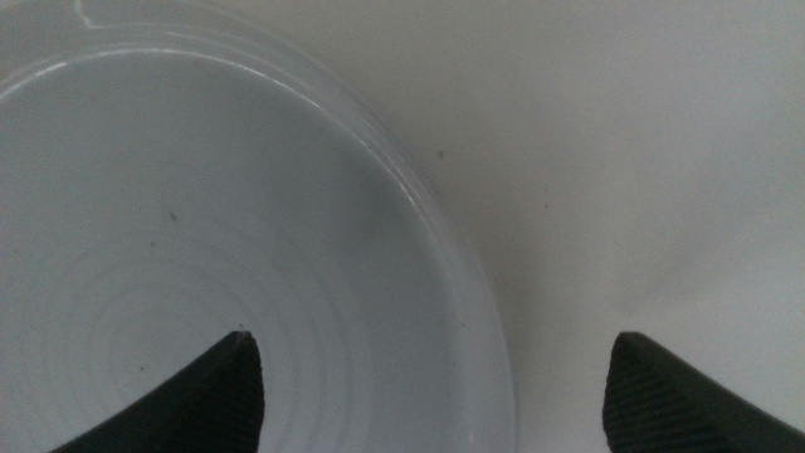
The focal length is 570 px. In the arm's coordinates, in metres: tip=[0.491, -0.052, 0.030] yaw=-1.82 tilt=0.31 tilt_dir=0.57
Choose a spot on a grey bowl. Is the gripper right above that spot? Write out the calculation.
Grey bowl: pixel (190, 253)
Where the gripper would land: (448, 346)
Offset right in the image ≈ -0.070 m
Offset up in the image ≈ 0.019 m
Image right, in the arm's axes = (cos(yaw), sin(yaw)) = (cos(-1.82), sin(-1.82)) = (-0.247, -0.969)
Image up, in the arm's axes = (-sin(yaw), cos(yaw)) = (0.969, -0.247)
Move = offset right × image right + offset up × image up = -0.070 × (-0.247, -0.969) + 0.019 × (0.969, -0.247) = (0.036, 0.063) m
Goal = tip + move = (0.491, -0.052) + (0.036, 0.063) = (0.527, 0.011) m
Distance to move = √(0.036² + 0.063²) = 0.073 m
Lined up (within 0.02 m)? 0.073 ≥ 0.02, so no
